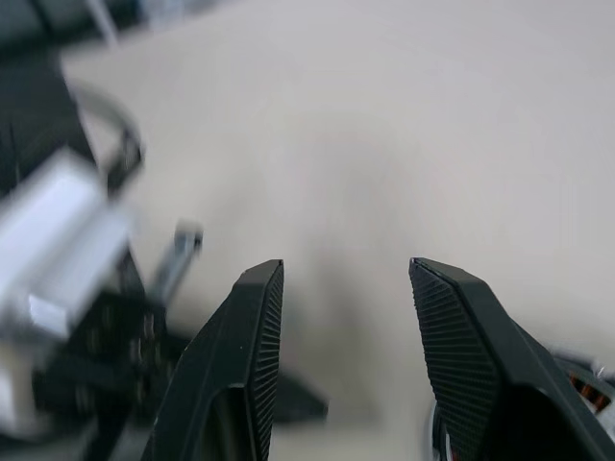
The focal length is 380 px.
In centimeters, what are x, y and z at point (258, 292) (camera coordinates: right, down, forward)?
(-0.9, 1.3, 7.6)

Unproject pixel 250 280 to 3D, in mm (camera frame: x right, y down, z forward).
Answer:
(-11, 11, 81)

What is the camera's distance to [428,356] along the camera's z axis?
8.9 cm

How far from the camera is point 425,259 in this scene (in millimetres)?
102

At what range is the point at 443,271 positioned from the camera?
8.5cm

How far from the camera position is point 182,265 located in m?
0.182

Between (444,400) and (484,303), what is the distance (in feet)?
0.077

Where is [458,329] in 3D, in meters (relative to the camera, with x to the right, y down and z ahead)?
(0.030, 0.019, 0.071)

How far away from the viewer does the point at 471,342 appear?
0.219 feet

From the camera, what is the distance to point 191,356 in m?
0.065

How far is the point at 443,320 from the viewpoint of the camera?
0.260ft

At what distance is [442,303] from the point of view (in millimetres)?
80

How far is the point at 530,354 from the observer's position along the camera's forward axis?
0.203ft
